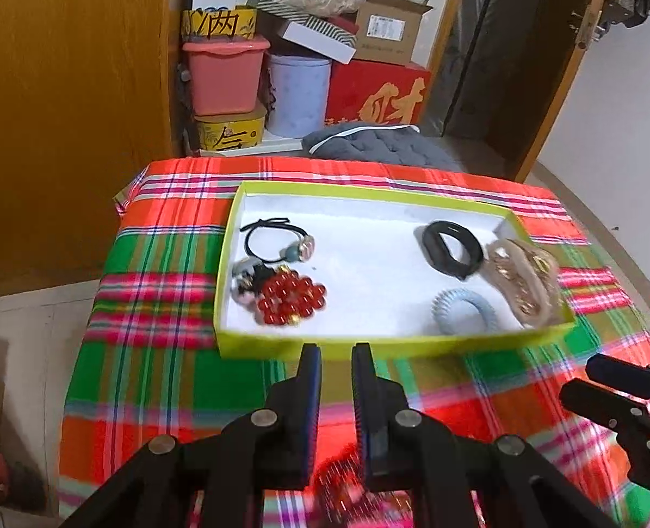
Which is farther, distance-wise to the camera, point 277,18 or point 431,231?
point 277,18

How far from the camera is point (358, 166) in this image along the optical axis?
0.38 m

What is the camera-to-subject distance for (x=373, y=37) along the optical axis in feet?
2.89

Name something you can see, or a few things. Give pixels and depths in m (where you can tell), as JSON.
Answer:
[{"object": "black band", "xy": [452, 248]}, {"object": "grey cushion", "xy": [376, 144], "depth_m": 0.873}, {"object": "lime-rimmed tray", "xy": [257, 348], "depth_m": 0.192}, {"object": "red box", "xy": [379, 95], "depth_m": 1.050}, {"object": "pale blue spiral tie", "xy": [460, 310]}, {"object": "pink bin", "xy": [227, 74], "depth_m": 0.723}]

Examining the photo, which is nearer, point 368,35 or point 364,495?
point 364,495

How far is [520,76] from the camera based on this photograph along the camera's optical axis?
4.925ft

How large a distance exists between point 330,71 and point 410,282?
862 millimetres

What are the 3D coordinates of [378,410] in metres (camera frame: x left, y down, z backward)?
(-0.014, 0.039, -0.083)

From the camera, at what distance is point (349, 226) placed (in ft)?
0.99

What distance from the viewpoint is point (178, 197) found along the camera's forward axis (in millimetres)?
300

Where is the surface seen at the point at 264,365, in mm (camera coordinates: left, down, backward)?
(38, 63, -201)

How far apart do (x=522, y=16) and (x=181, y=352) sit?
2.15 meters

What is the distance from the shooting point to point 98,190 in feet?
1.94

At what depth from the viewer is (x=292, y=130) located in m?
0.96

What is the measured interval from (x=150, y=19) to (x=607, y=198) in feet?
6.69

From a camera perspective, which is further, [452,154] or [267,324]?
[452,154]

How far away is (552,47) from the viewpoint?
1217mm

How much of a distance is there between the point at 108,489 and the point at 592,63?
2197mm
